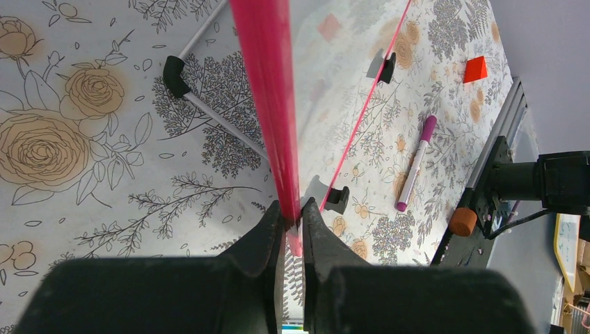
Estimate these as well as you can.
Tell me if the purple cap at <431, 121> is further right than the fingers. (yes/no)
yes
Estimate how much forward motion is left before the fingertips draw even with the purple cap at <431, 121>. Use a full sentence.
Moving straight along its axis, the tool tip reaches the level of the purple cap at <431, 121> after 21.5 cm.
